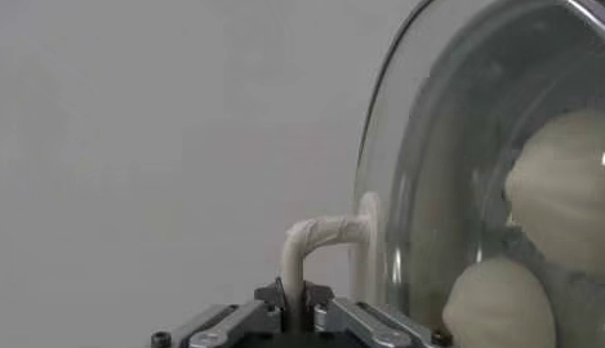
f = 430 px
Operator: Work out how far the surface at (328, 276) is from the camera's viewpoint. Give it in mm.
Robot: Approx. 512 mm
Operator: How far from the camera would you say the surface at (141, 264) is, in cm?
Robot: Approx. 47.1 cm
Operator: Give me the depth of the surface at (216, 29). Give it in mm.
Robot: Approx. 504 mm
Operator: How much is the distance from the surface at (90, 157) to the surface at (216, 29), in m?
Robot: Approx. 0.210 m
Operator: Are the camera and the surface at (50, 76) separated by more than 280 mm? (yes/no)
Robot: Yes
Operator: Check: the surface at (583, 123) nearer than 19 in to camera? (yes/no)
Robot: Yes
